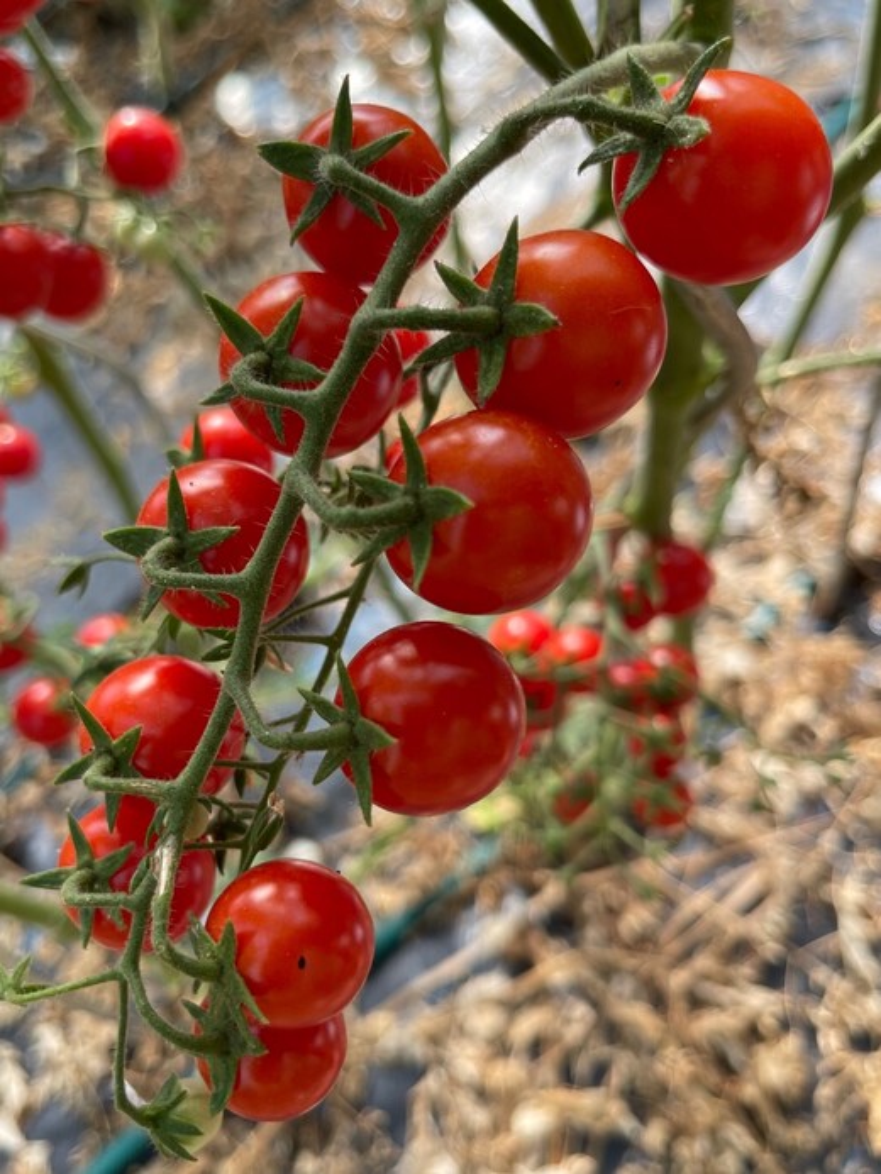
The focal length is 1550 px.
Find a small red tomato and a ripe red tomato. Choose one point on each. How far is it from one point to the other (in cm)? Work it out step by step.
Small red tomato: pixel (581, 337), depth ≈ 19.3 cm
Ripe red tomato: pixel (732, 183), depth ≈ 18.9 cm
Offset in the image plane ≈ 2.5 cm
Depth offset = 19.3 - 18.9 = 0.4 cm
Total distance = √(offset in the image plane² + depth offset²) = √(2.5² + 0.4²) = 2.5 cm
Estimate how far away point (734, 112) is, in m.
0.190
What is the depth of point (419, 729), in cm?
19.7
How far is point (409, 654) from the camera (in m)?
0.200
